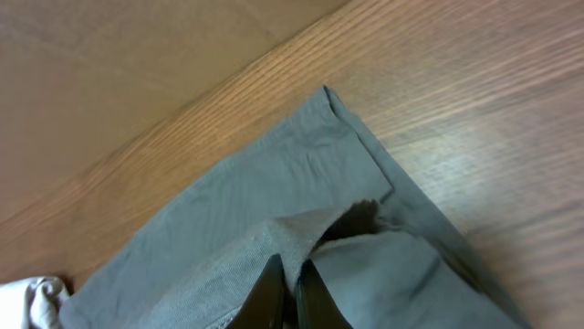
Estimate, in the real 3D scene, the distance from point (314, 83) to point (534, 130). 197 millimeters
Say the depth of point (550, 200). 213 millimeters
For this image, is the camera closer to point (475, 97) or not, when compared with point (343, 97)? yes
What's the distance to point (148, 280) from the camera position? 395 millimeters
